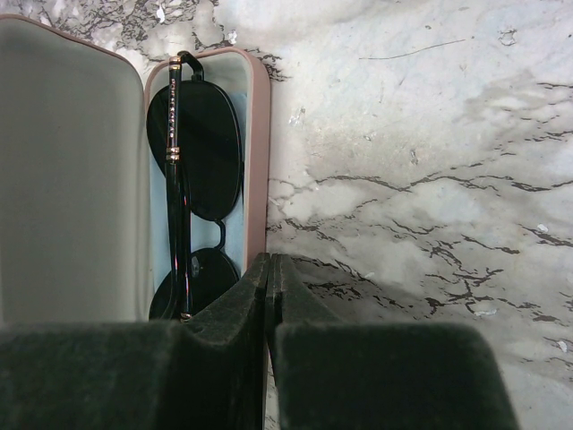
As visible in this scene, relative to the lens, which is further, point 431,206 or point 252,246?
point 252,246

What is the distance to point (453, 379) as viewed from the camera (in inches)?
1.21

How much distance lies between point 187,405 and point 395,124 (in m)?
0.11

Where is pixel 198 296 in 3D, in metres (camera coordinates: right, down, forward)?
(-0.042, 0.037, 0.164)

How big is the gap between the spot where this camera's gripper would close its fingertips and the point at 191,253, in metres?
0.04

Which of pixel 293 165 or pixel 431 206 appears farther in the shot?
pixel 293 165

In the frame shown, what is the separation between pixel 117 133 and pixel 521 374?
0.18 m

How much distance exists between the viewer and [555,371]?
0.10 m

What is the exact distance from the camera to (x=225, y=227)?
0.16m

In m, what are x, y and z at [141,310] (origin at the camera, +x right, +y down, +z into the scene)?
(-0.079, 0.050, 0.187)

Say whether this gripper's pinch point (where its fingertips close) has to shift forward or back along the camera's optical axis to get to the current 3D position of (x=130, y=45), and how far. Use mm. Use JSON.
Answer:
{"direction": "forward", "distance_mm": 53}

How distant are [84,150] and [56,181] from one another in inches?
0.66

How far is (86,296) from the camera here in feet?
0.52

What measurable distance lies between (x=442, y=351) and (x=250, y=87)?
0.13m

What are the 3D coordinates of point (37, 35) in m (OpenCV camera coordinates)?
(-0.088, -0.063, 0.122)

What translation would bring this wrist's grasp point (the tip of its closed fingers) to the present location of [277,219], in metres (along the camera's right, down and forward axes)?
(0.002, -0.017, 0.005)

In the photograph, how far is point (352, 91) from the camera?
133mm

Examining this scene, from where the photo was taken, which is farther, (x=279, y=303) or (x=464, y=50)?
(x=464, y=50)

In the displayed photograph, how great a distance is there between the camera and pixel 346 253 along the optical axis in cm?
13.8

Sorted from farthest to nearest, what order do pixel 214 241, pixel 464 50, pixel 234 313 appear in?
pixel 214 241 > pixel 464 50 > pixel 234 313

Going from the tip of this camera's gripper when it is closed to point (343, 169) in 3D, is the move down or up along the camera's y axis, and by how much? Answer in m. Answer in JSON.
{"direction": "up", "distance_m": 0.036}

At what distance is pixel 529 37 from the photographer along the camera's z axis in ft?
0.34

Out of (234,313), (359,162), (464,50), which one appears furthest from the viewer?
(359,162)

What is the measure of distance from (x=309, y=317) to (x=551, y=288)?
0.251 feet

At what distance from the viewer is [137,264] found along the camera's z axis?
18.0cm

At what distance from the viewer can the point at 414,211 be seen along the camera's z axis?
0.12 meters

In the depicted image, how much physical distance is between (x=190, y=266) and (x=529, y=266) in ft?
0.42
